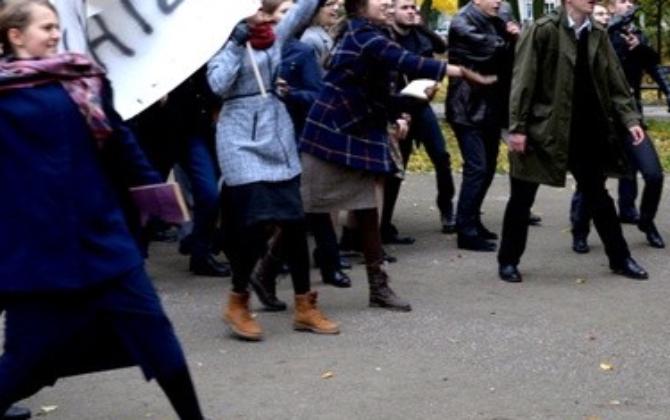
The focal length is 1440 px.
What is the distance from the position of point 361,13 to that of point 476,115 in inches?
109

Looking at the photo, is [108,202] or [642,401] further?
[642,401]

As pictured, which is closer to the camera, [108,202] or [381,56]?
[108,202]

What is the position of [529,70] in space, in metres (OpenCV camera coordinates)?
(1.25, -0.90, 9.23)

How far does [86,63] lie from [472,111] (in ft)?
19.4

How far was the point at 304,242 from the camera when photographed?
7.63 m

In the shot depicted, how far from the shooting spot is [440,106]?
27.3 metres

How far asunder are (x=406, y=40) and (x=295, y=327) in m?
3.31

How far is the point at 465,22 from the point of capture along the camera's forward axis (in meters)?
10.1

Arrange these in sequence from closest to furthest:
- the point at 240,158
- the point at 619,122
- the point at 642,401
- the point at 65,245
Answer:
the point at 65,245 → the point at 642,401 → the point at 240,158 → the point at 619,122

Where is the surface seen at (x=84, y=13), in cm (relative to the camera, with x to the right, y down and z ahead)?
(-115, -90, 661)

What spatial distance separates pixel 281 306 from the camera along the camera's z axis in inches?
337

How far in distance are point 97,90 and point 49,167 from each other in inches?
13.3

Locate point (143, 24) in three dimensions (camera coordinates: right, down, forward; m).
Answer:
(-0.94, -0.92, 7.10)

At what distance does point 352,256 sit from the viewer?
1035cm

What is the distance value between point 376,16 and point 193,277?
2.52 metres

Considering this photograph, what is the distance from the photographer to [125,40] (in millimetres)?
7099

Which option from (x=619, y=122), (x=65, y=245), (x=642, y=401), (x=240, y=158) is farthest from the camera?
(x=619, y=122)

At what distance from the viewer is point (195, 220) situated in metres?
9.83

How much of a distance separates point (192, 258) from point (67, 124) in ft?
15.7

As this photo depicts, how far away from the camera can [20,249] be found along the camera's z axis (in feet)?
16.7

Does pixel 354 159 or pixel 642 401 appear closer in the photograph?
pixel 642 401

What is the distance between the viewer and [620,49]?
35.4ft
